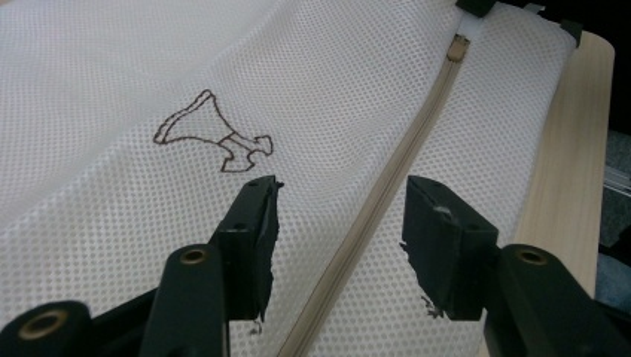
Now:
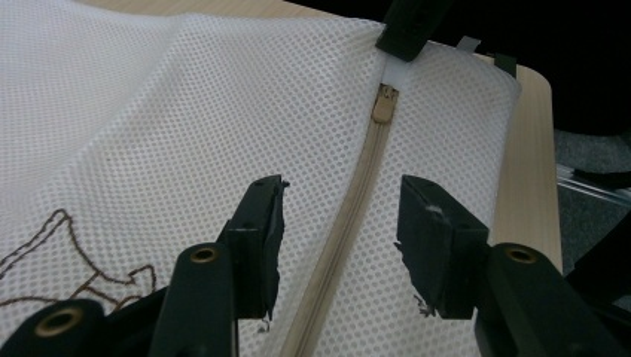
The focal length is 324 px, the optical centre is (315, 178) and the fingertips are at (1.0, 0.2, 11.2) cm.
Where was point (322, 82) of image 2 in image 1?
[406, 26]
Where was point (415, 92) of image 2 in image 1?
[484, 41]
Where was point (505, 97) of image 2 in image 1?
[560, 49]
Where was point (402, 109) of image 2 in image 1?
[471, 53]
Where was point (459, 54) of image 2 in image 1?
[524, 13]
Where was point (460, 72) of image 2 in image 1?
[524, 27]
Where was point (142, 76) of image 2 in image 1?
[259, 11]
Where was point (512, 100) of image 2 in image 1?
[567, 52]
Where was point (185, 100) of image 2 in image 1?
[295, 31]
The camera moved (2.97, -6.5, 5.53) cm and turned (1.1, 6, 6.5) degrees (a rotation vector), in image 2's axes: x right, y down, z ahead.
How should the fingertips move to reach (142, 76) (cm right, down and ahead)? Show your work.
In image 1: (259, 11)
Lens distortion: small
Corrected for the turn = (259, 11) rotated by (-1.1, -6, -6.5) degrees = (205, 24)
Shift in x = 205 - 142 = 63 px
Pixels from centre = 205 - 315 = -110 px
Depth = (focal length * move right - pixels from centre * move ahead) / shift = (324 * 2.97 - (-110) * 5.53) / 63 = (962.28 - (-608.3)) / 63 = 1570.58 / 63 = 24.9 cm
Right of the camera = (x - centre x) * depth / focal length = (142 - 315) * 24.9 / 324 = -13.3 cm
Down from the camera = (y - centre y) * depth / focal length = (76 - 178) * 24.9 / 324 = -7.8 cm
Offset = (right, down, depth) - fingertips = (-13.3, -7.8, 24.9) - (1.0, 0.2, 11.2) = (-14.3, -8.0, 13.7) cm
Is that point where the fingertips would close? no
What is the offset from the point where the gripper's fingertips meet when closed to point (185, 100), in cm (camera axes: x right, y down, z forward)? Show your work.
In image 1: (295, 31)
Lens distortion: small
Corrected for the turn = (295, 31) rotated by (-1.1, -6, -6.5) degrees = (245, 41)
Shift in x = 245 - 185 = 60 px
Pixels from centre = 245 - 315 = -70 px
Depth = (focal length * move right - pixels from centre * move ahead) / shift = (324 * 2.97 - (-70) * 5.53) / 60 = (962.28 - (-387.1)) / 60 = 1349.38 / 60 = 22.5 cm
Right of the camera = (x - centre x) * depth / focal length = (185 - 315) * 22.5 / 324 = -9.0 cm
Down from the camera = (y - centre y) * depth / focal length = (100 - 178) * 22.5 / 324 = -5.4 cm
Offset = (right, down, depth) - fingertips = (-9.0, -5.4, 22.5) - (1.0, 0.2, 11.2) = (-10.0, -5.6, 11.3) cm
Is that point where the fingertips would close? no
